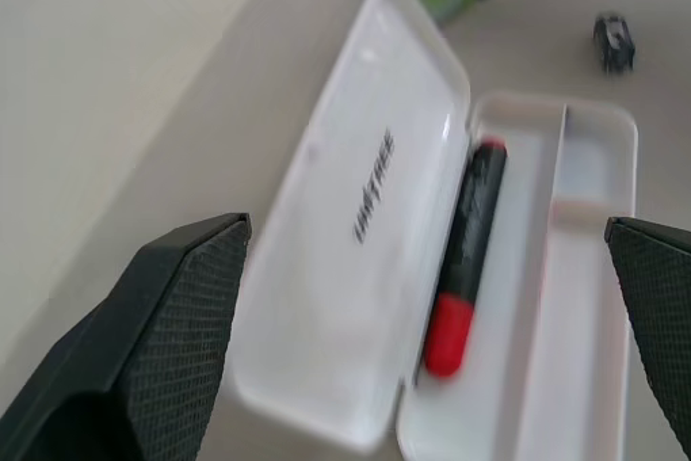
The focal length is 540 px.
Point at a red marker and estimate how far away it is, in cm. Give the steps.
Position in the image: (481, 183)
Edge pixels: (445, 253), (482, 261)
Apparent span = √((482 - 445)² + (261 - 253)²) = 38 px
Physical span ≈ 1.8 cm
Depth = focal length × physical span / apparent span = 540 × 1.8 / 38 = 25.6 cm
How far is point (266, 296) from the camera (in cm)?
16.7
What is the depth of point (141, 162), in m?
0.34
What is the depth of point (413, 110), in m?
0.25
